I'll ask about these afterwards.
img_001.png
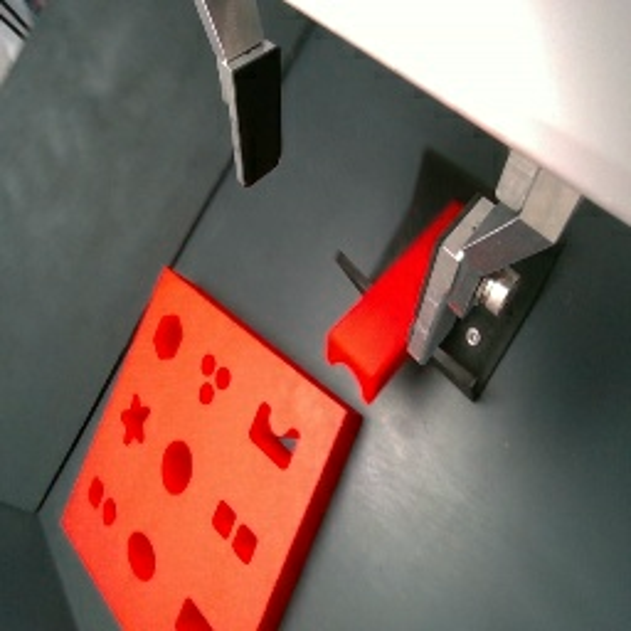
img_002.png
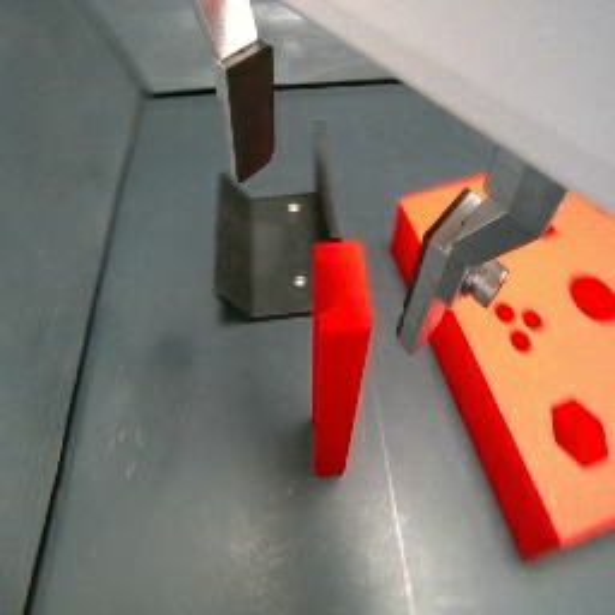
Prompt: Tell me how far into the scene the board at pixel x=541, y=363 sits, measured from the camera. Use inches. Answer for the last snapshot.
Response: 10.5

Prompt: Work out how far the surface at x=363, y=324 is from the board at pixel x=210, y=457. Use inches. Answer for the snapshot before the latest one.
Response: 6.9

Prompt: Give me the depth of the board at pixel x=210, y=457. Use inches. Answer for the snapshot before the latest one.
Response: 13.3

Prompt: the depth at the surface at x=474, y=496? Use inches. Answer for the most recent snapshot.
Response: 10.9

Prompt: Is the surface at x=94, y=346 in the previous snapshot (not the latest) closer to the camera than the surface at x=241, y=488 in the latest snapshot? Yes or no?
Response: No

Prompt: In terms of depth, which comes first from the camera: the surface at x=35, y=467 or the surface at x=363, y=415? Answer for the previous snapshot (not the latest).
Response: surface at x=363, y=415

